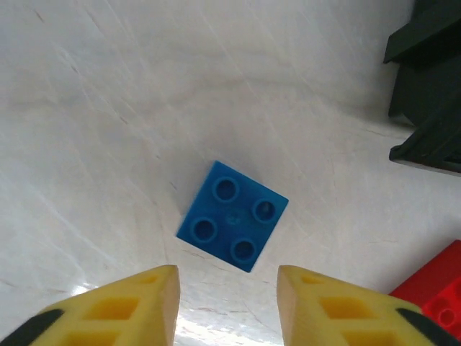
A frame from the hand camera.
Prompt: If the camera pans left, will the red lego at 433,288 drift toward the middle of the frame?
Response: no

Prompt: When shrinking the frame from the left edge only, which survives the crop longest, the blue lego at 233,216 or the red lego at 433,288?
Response: the red lego

